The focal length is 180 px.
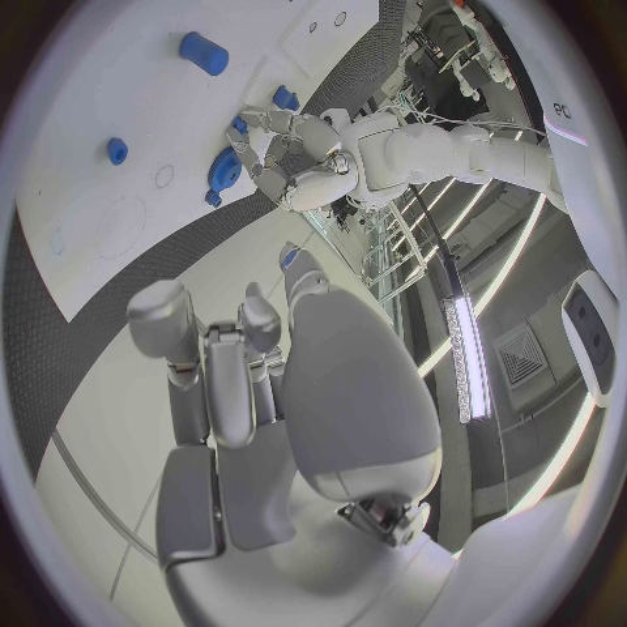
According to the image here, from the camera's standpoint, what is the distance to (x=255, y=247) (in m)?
0.961

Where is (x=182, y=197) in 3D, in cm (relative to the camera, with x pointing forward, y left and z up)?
(17.6, 16.2, 11.9)

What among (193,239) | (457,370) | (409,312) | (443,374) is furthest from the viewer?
(409,312)

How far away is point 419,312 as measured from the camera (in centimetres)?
222.2

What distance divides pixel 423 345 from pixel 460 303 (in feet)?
5.850

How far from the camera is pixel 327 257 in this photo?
3.849 ft

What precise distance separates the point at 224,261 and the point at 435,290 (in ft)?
8.543

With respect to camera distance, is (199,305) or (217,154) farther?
(199,305)

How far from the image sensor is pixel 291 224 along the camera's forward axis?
109.7 cm

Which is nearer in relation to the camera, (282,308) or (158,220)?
(158,220)

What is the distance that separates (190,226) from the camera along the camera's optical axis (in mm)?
237

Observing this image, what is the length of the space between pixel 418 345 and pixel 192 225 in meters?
2.510

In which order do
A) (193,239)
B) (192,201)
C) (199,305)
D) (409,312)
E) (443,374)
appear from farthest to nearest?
(409,312) > (443,374) > (199,305) > (193,239) > (192,201)

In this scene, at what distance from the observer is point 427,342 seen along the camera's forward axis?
1953mm

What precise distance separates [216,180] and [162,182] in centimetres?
8.3

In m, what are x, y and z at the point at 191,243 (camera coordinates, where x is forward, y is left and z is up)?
(0.276, 0.214, 0.102)

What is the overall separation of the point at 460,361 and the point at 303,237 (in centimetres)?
100.7

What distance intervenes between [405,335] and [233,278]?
2.258 metres

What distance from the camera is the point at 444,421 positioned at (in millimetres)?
1371

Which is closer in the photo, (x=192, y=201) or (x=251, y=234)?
(x=192, y=201)

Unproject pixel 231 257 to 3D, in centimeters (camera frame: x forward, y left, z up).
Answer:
(88.9, 40.9, 23.8)

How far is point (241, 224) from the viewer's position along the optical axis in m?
0.451

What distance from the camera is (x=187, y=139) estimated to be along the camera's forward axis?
119 mm
